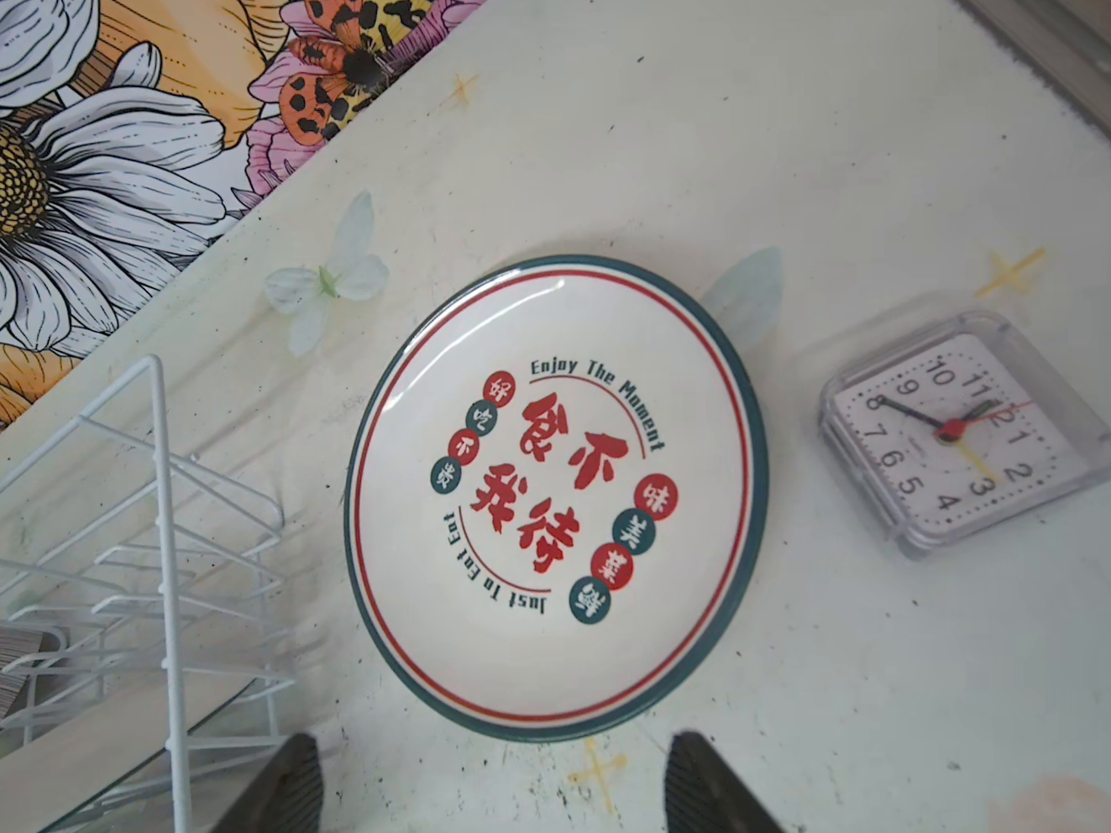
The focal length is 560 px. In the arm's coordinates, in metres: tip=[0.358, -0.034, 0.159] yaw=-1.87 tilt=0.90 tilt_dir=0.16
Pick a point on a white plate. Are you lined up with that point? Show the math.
White plate: at (538, 631)
Spot straight below the gripper: (661, 697)
Offset right in the image ≈ -0.055 m
Offset up in the image ≈ 0.021 m
Image right, in the arm's axes = (cos(yaw), sin(yaw)) = (cos(-1.87), sin(-1.87)) = (-0.295, -0.956)
Image up, in the arm's axes = (-sin(yaw), cos(yaw)) = (0.956, -0.295)
Move = offset right × image right + offset up × image up = -0.055 × (-0.295, -0.956) + 0.021 × (0.956, -0.295) = (0.036, 0.046) m
Target = tip + move = (0.358, -0.034) + (0.036, 0.046) = (0.394, 0.012) m
Distance to move = √(0.036² + 0.046²) = 0.058 m
Lined up (within 0.02 m)? 0.058 ≥ 0.02, so no
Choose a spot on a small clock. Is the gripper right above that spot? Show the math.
Small clock: at (964, 435)
Spot straight below the gripper: (661, 697)
Offset right in the image ≈ 0.101 m
Offset up in the image ≈ 0.074 m
Image right, in the arm's axes = (cos(yaw), sin(yaw)) = (cos(-1.87), sin(-1.87)) = (-0.295, -0.956)
Image up, in the arm's axes = (-sin(yaw), cos(yaw)) = (0.956, -0.295)
Move = offset right × image right + offset up × image up = 0.101 × (-0.295, -0.956) + 0.074 × (0.956, -0.295) = (0.041, -0.118) m
Target = tip + move = (0.358, -0.034) + (0.041, -0.118) = (0.399, -0.152) m
Distance to move = √(0.041² + (-0.118)²) = 0.125 m
Lined up (within 0.02 m)? 0.125 ≥ 0.02, so no
